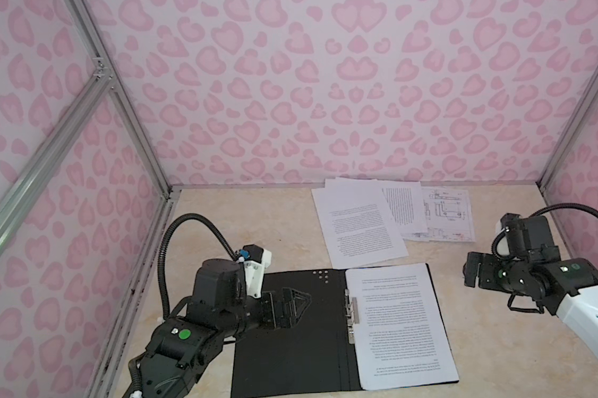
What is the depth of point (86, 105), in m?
0.85
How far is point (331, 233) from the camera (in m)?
1.12
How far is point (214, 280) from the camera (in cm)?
56.9
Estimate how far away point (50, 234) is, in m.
0.80
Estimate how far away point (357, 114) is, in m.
1.08
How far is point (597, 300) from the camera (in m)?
0.52
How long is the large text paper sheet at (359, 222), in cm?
31.9
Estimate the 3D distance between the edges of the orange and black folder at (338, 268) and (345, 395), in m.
0.31
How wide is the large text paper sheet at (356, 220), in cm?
22.0
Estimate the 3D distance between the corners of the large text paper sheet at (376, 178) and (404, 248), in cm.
26.6
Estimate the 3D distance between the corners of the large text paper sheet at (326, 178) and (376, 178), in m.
0.16
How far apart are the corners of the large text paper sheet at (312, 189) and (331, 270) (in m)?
0.28
